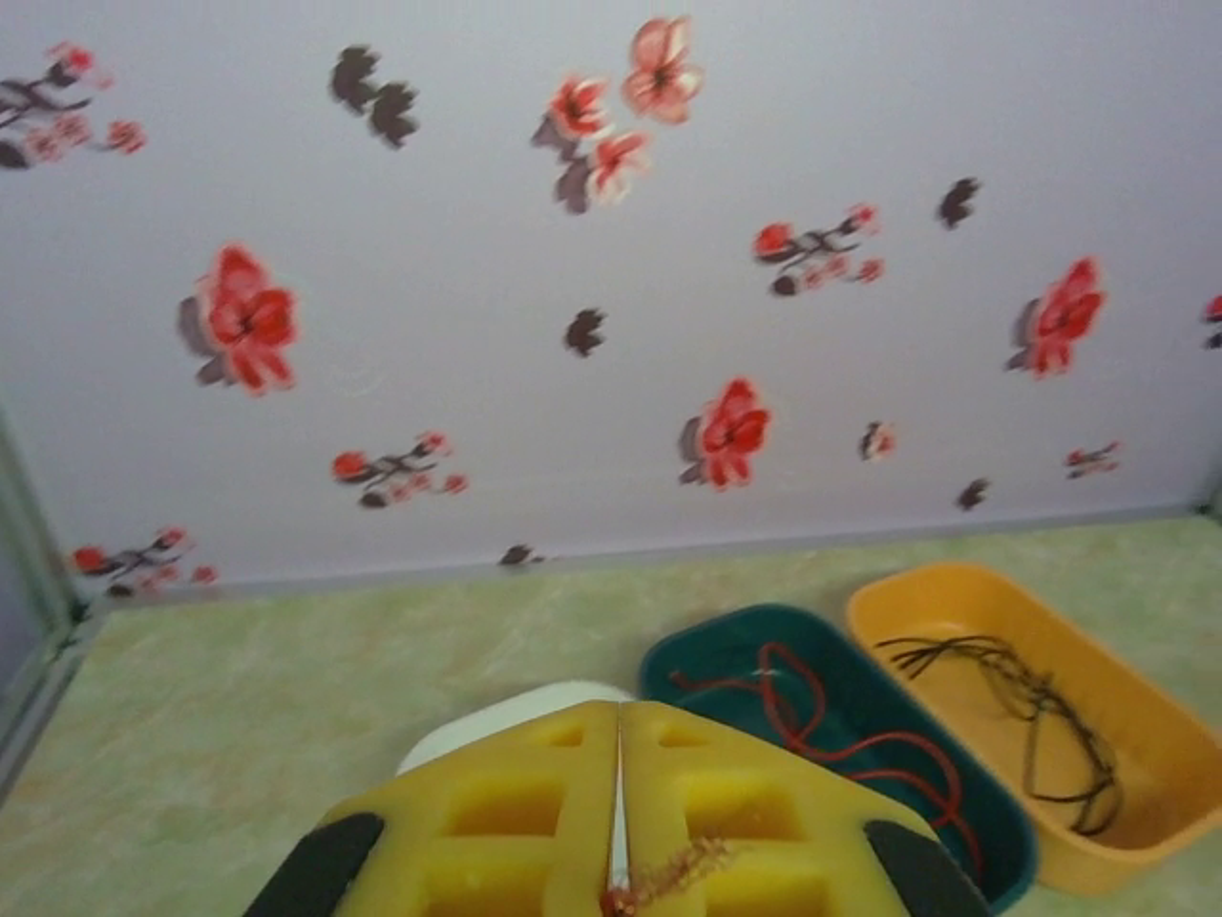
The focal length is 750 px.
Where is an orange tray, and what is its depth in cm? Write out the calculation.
Position in the image: (1169, 755)
Endpoints: (939, 564), (1164, 856)
Apparent span = sqrt((1164 - 939)^2 + (856 - 564)^2) = 369 px
True span ≈ 25.0 cm
Distance = focal length * true span / apparent span = 750 * 25.0 / 369 = 50.8 cm
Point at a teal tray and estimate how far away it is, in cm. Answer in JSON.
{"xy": [867, 705], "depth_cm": 53.3}
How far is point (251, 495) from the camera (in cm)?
65.0
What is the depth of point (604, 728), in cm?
8.0
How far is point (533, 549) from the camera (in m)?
0.732
